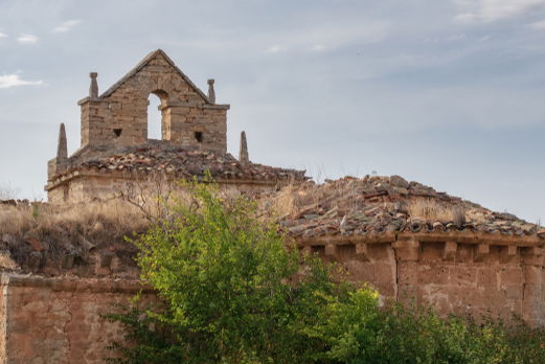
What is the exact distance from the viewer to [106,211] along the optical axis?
654 inches

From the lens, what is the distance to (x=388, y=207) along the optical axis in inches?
611

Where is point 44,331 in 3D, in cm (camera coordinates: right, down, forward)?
(-308, 201, 1335)

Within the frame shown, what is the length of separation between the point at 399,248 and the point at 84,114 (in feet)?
43.0

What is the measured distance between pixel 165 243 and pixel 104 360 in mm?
1816

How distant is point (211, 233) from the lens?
13562 mm

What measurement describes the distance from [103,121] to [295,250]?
40.2 feet

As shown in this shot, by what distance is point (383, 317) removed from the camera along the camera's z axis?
13.6m

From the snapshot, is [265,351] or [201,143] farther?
[201,143]

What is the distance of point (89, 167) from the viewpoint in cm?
2114

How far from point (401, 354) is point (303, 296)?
150cm

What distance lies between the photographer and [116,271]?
15386 millimetres

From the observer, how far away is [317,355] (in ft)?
42.7

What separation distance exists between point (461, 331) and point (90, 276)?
561cm

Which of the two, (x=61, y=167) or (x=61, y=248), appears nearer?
(x=61, y=248)

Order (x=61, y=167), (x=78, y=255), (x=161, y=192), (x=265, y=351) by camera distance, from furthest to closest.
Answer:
(x=61, y=167) → (x=161, y=192) → (x=78, y=255) → (x=265, y=351)

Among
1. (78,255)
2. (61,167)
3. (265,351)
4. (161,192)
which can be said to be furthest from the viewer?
(61,167)

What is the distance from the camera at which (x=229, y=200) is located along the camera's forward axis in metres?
15.8

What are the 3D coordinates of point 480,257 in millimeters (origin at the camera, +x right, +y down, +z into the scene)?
(3013, 1098, 14363)

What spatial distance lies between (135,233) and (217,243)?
278 centimetres

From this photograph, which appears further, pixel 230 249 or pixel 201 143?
pixel 201 143

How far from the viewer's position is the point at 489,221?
14.9 meters

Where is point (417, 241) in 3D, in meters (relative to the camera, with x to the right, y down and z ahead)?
(2.06, 0.84, 14.04)
